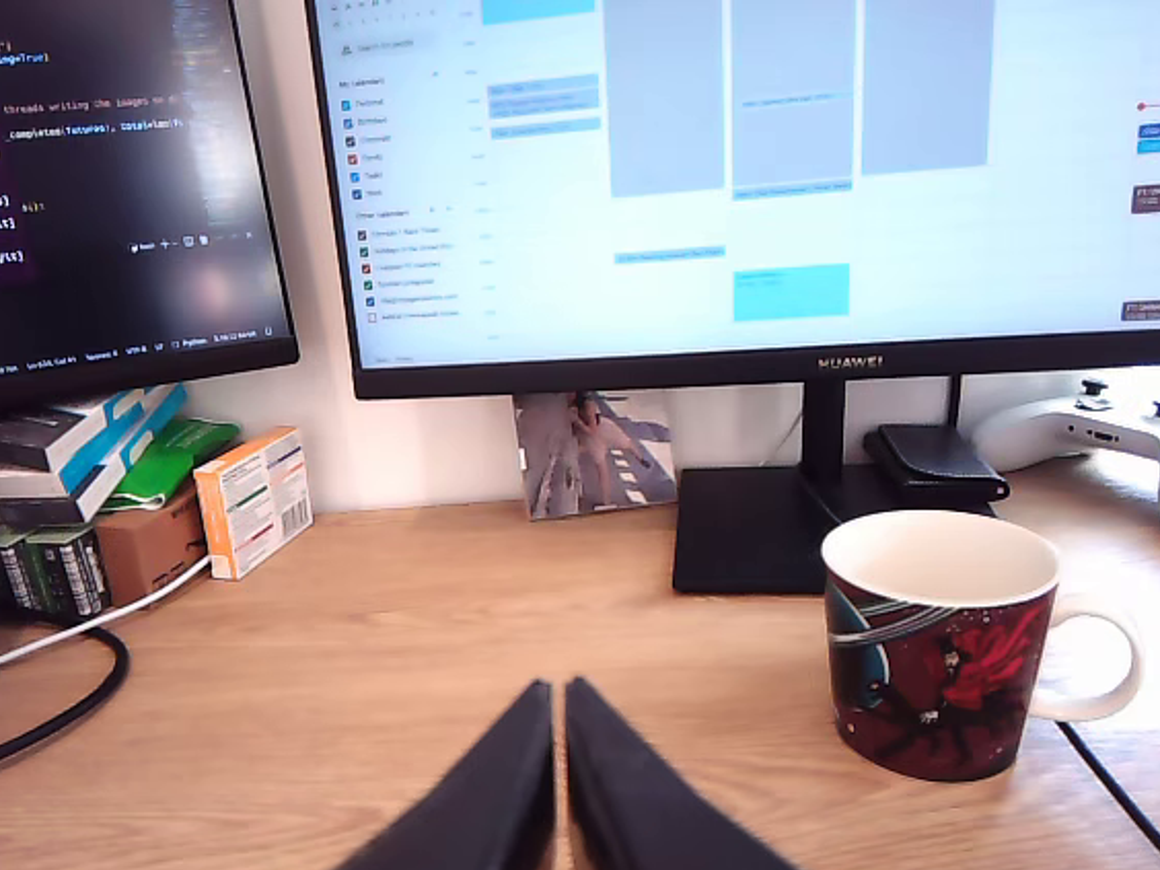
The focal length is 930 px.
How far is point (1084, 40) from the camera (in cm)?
42.9
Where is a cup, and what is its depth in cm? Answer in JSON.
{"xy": [926, 694], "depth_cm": 33.6}
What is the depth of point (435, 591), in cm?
54.4
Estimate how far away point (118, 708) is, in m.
0.460
